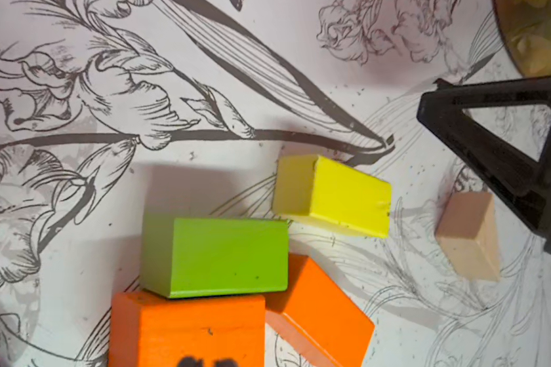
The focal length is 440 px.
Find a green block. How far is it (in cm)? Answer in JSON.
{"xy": [203, 257], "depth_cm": 18.1}
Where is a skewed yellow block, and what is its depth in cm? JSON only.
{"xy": [330, 197], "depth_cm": 22.5}
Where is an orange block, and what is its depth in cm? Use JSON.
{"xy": [164, 331], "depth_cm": 16.8}
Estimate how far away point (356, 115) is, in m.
0.286
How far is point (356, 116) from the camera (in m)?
0.286
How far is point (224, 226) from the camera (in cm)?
18.8
